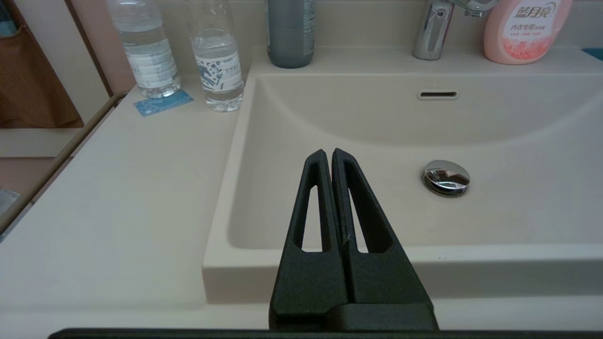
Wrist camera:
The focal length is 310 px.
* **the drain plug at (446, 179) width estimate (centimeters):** 6.3
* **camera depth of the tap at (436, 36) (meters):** 0.479
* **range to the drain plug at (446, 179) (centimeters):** 44.8
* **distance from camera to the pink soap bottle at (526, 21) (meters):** 0.448
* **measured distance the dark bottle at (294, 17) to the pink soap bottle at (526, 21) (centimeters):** 34.5
